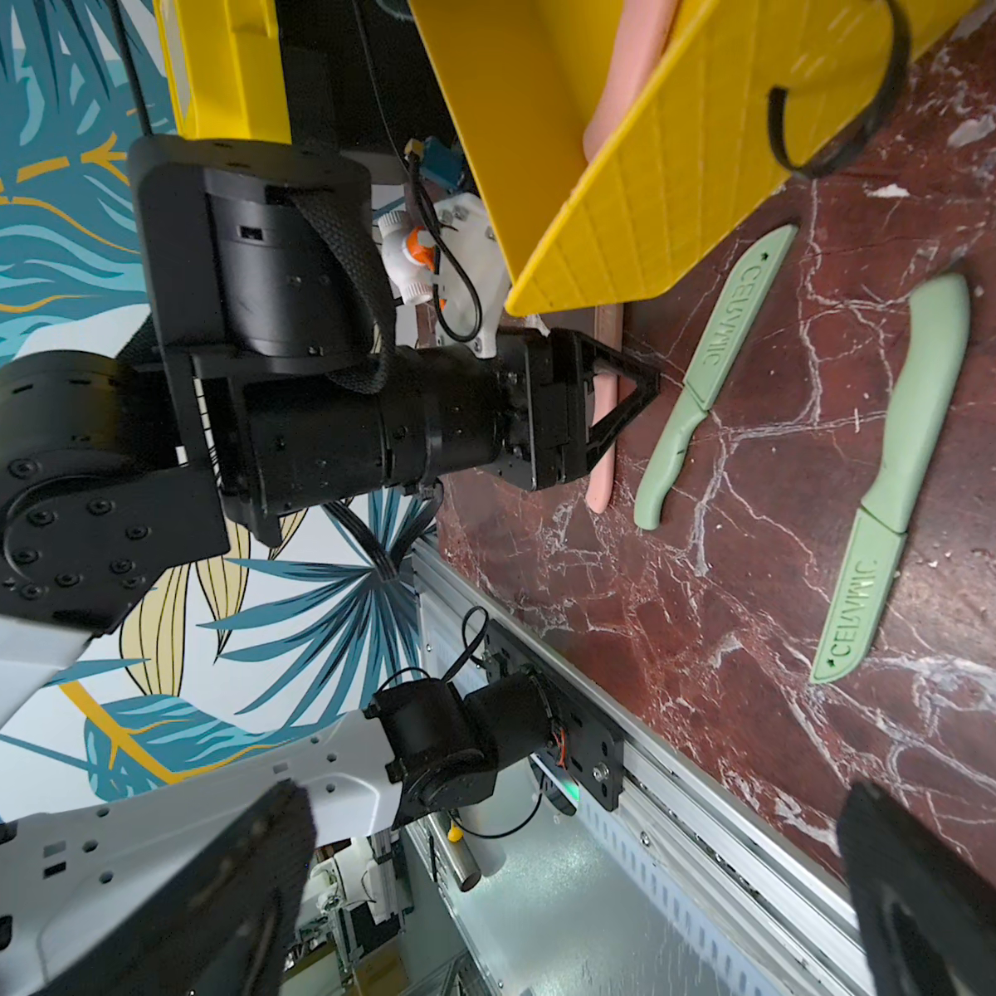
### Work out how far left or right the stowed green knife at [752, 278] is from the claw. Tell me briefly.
Roughly 80 millimetres right.

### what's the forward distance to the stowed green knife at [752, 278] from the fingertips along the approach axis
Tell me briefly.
Roughly 203 millimetres.

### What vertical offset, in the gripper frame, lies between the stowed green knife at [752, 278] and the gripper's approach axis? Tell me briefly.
Offset is 55 millimetres up.

